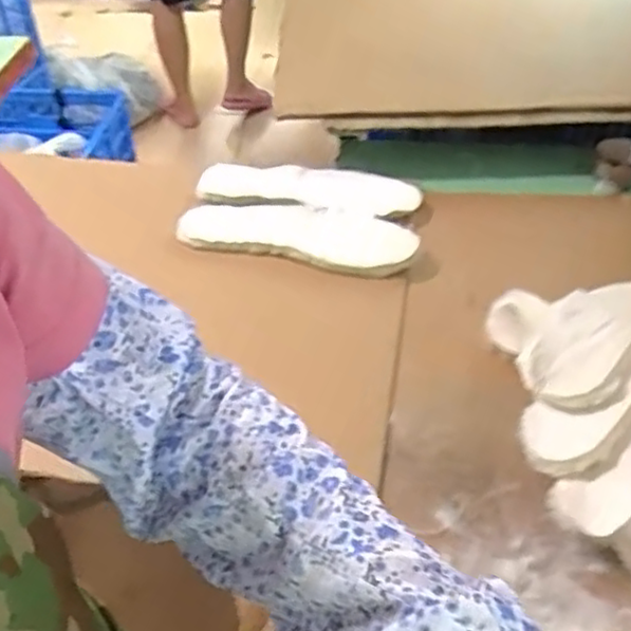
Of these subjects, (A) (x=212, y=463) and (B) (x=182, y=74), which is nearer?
(A) (x=212, y=463)

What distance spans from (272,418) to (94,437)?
0.084 metres

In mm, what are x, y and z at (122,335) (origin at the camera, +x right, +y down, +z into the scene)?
(-88, 9, 328)

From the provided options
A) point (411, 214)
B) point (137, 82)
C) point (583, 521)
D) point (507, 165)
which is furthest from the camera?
point (137, 82)

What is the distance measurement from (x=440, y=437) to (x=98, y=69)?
212.5 centimetres

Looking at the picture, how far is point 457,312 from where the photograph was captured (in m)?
0.770

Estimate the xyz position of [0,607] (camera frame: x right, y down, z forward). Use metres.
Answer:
(-0.103, 0.095, 0.238)

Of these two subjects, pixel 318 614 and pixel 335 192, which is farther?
pixel 335 192

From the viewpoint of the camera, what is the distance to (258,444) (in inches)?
13.28

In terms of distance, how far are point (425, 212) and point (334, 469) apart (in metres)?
0.577

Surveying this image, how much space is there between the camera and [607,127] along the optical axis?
947 mm

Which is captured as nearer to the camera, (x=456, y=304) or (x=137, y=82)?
(x=456, y=304)

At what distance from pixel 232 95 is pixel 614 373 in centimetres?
204.7

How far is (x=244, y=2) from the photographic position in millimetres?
2356

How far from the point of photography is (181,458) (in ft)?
1.122

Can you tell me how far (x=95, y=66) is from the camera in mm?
2383

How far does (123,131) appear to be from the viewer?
1.861 meters

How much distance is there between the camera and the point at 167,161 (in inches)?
96.60

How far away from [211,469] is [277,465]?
1.31 inches

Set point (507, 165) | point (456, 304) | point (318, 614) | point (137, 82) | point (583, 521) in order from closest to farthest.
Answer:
point (318, 614)
point (583, 521)
point (456, 304)
point (507, 165)
point (137, 82)

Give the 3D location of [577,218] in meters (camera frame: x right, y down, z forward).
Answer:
(0.324, -0.120, 0.890)

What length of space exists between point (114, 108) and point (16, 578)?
5.801 feet

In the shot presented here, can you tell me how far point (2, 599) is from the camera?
0.785 feet
